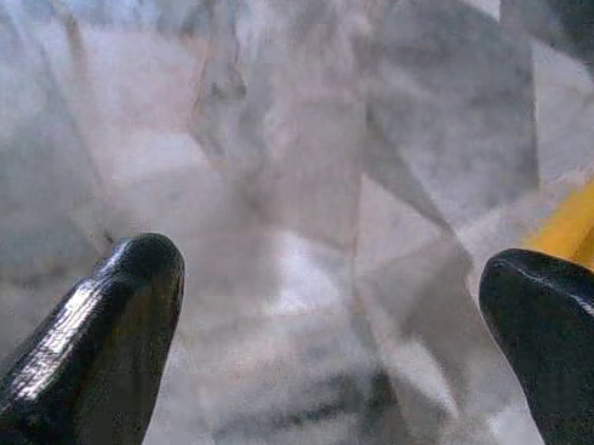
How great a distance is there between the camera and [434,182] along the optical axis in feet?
2.753

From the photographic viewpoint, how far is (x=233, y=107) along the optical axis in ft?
2.896

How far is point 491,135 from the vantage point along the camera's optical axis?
0.874m

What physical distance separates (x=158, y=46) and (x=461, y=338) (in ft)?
2.430

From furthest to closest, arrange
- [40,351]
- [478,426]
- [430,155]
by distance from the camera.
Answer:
[430,155] → [478,426] → [40,351]

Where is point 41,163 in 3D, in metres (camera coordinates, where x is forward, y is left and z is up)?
(0.845, 0.433, 0.100)

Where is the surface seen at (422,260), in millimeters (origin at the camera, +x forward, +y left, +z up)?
(785, -202, -61)

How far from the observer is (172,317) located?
0.321 feet

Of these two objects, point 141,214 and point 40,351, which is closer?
point 40,351

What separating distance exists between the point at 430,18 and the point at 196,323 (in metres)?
0.723

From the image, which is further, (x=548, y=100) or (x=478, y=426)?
(x=548, y=100)

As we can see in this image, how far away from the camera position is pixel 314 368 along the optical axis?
71.2 cm

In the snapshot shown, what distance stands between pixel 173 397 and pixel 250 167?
0.382 meters

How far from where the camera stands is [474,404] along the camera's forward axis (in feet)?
2.297

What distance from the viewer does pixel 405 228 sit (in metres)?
0.806

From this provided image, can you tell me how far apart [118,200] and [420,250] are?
1.648 ft

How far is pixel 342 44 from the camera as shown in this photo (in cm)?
93.6

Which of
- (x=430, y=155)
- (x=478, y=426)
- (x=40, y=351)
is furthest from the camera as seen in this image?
(x=430, y=155)

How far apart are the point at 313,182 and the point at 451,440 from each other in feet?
1.473

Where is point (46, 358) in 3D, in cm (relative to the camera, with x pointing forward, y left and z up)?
(6.1, 3.1, -1.7)

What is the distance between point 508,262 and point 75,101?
36.59 inches

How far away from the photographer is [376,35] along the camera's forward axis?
94.5 cm
